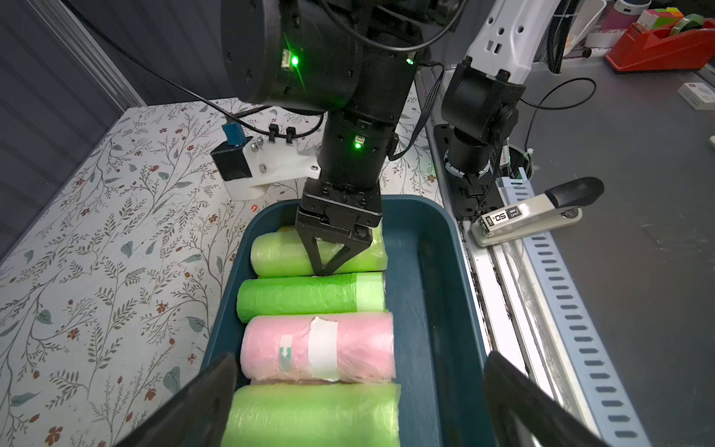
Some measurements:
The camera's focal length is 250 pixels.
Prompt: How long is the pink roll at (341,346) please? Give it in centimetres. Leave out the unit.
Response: 12.9

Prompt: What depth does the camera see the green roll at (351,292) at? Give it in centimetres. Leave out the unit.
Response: 24.0

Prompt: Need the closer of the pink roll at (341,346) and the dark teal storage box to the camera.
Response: pink roll

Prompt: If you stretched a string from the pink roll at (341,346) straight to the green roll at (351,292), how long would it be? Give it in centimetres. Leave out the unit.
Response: 4.8

